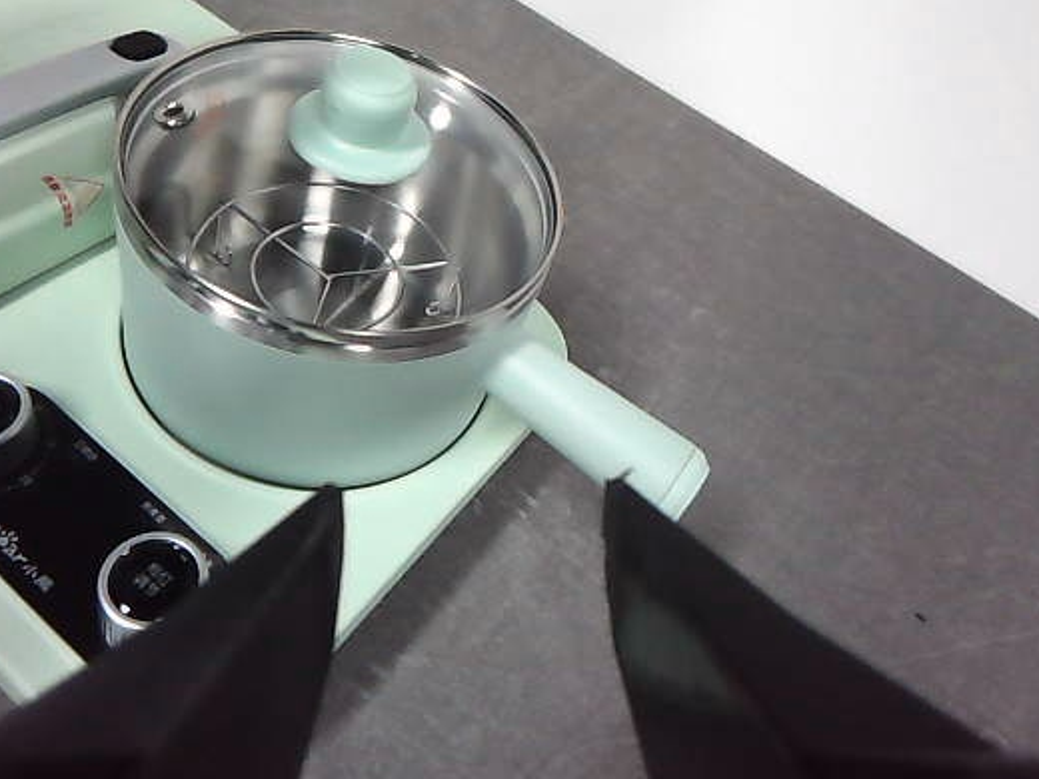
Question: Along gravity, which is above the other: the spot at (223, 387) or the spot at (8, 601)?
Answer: spot at (223, 387)

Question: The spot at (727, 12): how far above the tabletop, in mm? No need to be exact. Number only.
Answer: 73

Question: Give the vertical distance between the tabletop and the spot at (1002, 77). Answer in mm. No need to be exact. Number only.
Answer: 124

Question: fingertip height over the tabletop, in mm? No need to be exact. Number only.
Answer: 249

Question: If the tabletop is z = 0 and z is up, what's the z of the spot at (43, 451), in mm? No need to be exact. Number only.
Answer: 59

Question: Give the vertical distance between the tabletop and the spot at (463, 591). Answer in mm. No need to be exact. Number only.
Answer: 0

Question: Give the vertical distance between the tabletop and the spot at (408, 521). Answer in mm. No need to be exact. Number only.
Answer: 55

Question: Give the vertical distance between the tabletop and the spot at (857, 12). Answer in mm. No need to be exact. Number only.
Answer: 116

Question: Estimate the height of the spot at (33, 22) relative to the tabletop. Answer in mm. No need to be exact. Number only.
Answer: 89

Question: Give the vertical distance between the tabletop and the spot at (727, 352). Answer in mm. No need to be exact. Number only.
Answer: 0

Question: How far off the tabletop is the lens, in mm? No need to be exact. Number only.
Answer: 356

